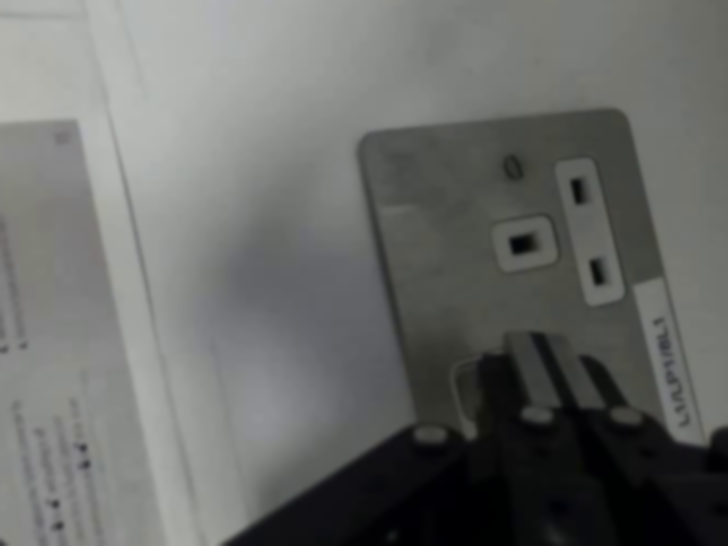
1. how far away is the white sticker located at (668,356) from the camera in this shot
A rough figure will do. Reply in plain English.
Depth: 20 cm.
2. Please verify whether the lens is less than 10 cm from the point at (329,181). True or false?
False
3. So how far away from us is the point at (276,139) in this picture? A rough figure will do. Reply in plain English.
The camera is 17 cm from the point at (276,139).
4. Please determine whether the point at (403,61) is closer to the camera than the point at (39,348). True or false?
False
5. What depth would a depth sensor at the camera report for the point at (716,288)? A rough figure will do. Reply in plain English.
I'd say 22 cm.
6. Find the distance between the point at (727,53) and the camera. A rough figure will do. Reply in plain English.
23 cm, roughly.
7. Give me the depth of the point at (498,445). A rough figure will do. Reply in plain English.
12 cm.
